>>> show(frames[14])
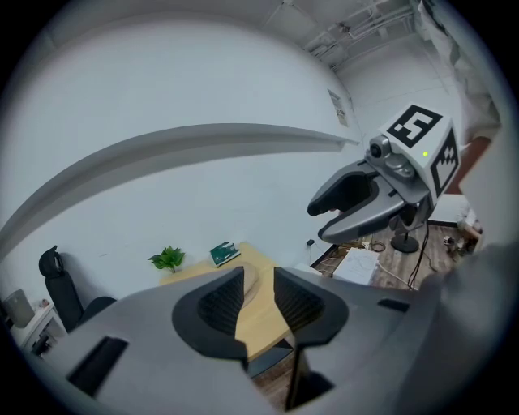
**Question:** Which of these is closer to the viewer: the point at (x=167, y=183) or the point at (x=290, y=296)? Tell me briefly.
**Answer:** The point at (x=290, y=296).

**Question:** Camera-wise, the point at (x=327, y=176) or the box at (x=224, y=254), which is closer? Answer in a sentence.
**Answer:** The closer one is the box at (x=224, y=254).

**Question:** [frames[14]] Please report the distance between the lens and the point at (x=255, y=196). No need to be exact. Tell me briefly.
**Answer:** Roughly 36 in.

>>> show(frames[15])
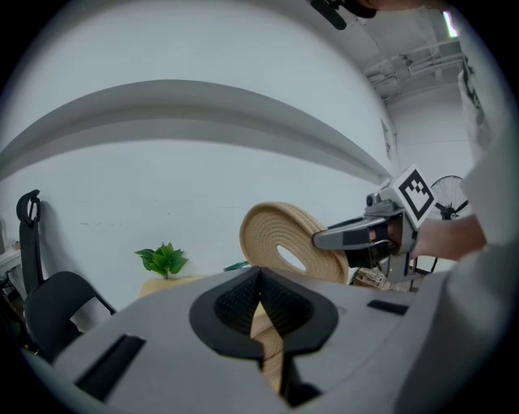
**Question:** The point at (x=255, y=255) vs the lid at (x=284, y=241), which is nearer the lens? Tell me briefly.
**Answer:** Going with the lid at (x=284, y=241).

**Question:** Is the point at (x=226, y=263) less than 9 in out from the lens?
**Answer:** No

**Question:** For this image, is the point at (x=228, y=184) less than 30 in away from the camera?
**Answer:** Yes

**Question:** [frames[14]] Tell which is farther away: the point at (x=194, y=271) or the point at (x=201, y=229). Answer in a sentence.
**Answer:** I think the point at (x=201, y=229).

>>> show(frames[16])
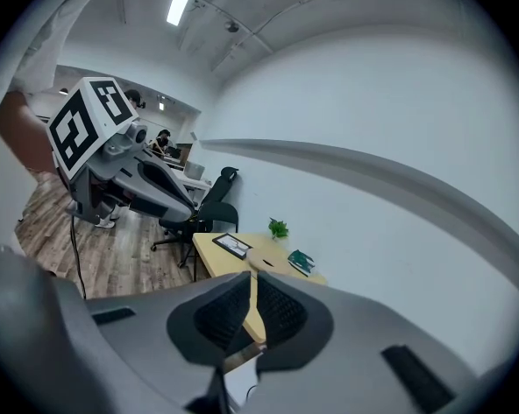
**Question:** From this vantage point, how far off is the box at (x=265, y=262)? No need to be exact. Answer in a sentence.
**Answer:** That's 24 in.

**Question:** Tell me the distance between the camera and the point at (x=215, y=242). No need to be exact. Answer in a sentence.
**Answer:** The depth is 28 in.

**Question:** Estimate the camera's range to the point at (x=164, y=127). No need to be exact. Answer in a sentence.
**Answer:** I'd say 175 in.

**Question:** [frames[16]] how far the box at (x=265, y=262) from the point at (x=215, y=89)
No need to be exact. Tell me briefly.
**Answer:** Around 148 in.

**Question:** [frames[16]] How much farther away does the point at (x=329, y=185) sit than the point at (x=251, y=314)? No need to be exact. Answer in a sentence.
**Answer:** It's 19 in farther away.

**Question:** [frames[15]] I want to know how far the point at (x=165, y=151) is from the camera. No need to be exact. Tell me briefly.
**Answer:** About 16 in.

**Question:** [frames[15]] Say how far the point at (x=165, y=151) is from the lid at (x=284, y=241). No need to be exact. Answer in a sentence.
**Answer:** They're about 22 in apart.

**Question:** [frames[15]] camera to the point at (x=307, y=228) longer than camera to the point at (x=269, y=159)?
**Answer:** No

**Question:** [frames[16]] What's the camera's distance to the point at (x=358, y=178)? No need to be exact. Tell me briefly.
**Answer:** 29 in.

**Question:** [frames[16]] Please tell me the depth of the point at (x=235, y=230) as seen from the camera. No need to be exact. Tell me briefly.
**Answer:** 57 in.

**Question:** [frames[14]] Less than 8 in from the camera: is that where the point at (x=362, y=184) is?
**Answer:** Yes

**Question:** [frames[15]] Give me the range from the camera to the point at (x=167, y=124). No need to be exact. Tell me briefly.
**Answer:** 15 in or so.

